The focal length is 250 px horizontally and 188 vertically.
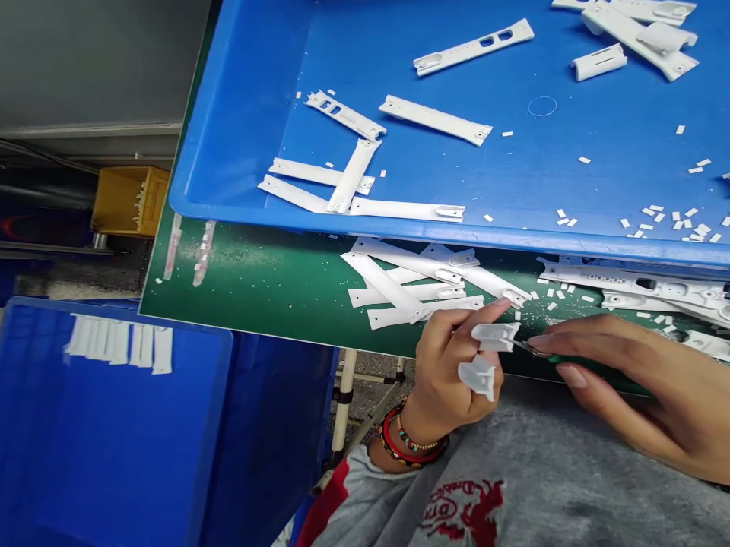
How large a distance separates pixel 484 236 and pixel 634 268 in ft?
0.434

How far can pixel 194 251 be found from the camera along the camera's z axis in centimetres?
34.3

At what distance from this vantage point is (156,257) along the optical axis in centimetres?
36.7

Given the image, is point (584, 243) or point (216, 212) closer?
point (584, 243)

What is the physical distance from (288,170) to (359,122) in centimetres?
9.4

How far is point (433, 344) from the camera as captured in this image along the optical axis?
0.499 ft

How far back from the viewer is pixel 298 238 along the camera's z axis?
0.942 feet

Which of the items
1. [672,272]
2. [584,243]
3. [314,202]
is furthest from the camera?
[314,202]

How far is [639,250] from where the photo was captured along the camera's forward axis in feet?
0.345

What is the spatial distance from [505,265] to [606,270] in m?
0.074

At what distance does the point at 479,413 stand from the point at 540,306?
0.390 feet

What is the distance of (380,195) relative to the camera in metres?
0.243

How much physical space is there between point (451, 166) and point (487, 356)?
21.4cm

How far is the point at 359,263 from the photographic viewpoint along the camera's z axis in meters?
0.243

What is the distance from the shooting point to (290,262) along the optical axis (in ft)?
0.948

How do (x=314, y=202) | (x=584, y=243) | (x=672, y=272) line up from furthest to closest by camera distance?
(x=314, y=202)
(x=672, y=272)
(x=584, y=243)

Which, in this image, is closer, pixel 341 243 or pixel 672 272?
pixel 672 272

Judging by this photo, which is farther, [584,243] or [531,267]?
[531,267]

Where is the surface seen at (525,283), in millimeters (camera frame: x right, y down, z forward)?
(138, 12, 192)

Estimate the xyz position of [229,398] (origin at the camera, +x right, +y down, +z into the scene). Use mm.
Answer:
(-163, 205, 354)

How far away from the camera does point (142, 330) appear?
0.512 metres

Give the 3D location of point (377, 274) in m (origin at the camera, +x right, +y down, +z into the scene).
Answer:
(0.012, 0.001, 0.236)

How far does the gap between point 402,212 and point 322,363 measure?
1.664 ft
